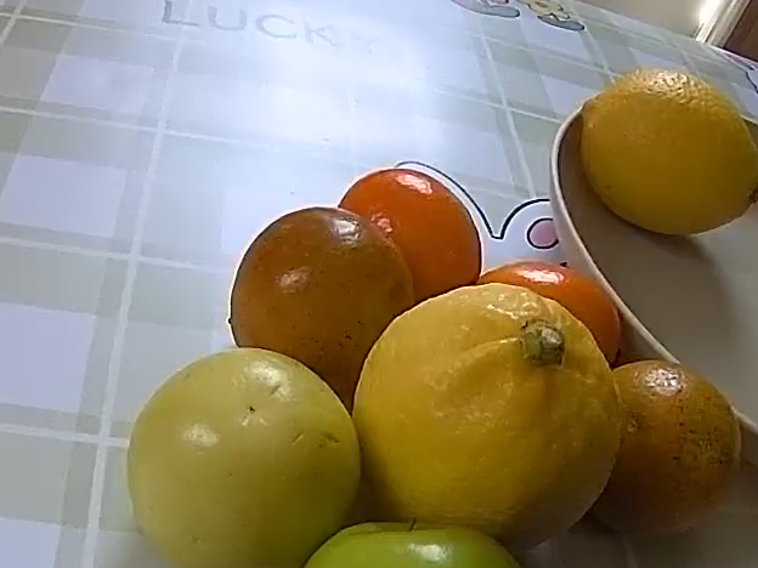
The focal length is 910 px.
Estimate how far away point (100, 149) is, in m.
0.255
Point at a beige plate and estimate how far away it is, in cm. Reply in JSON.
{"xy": [719, 302], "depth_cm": 29.8}
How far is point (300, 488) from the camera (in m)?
0.160
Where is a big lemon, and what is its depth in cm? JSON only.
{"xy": [484, 412], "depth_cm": 16.1}
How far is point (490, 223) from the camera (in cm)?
29.0
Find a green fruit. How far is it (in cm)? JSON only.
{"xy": [241, 449], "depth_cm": 15.7}
